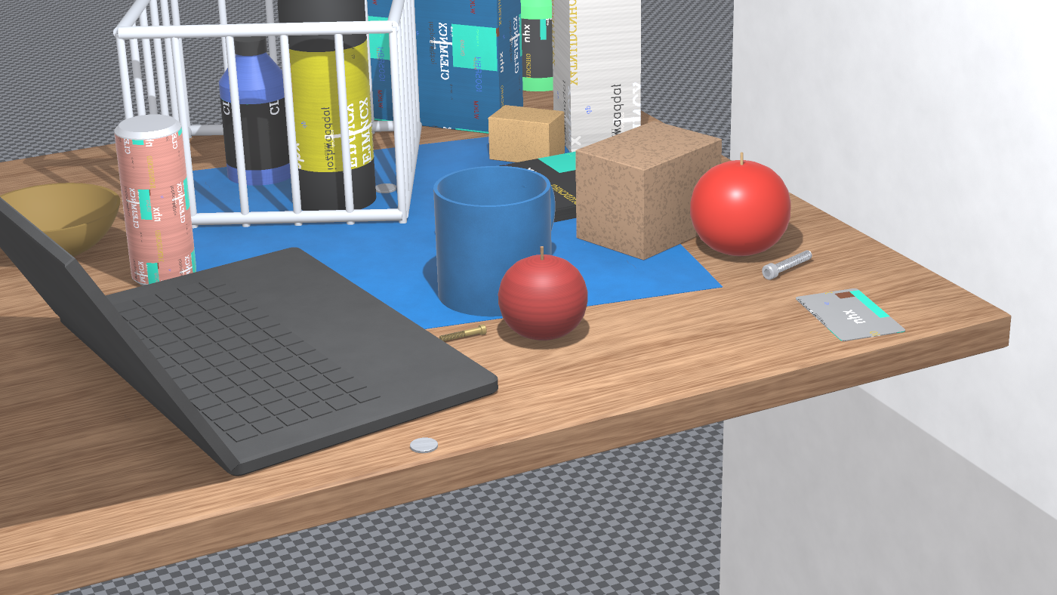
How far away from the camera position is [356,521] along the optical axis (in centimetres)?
281.3

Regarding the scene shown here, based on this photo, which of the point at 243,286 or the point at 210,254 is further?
the point at 210,254

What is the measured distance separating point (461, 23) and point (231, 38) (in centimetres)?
31.6

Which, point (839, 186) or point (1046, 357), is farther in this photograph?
point (839, 186)

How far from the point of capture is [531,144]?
1736mm

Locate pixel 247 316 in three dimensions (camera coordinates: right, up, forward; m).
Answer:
(-0.216, -0.015, 1.405)

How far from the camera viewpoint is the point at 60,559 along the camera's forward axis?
1.12 metres

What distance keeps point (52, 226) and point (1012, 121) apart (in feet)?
2.90

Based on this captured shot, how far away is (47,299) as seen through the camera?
1.39m

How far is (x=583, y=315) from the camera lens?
4.519 feet

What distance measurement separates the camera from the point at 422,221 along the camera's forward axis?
63.60 inches

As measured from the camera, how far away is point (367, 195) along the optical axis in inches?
64.92

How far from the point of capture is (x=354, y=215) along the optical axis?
160.7 centimetres

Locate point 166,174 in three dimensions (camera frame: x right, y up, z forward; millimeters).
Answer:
(-288, 98, 1453)

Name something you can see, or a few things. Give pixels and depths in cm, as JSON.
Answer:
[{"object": "bolt", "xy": [785, 264], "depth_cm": 149.0}, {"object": "bottle", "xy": [257, 115], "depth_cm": 168.2}]

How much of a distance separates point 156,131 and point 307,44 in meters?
0.19

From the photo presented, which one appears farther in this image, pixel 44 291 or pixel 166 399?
pixel 44 291

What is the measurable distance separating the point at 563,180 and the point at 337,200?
0.21 m
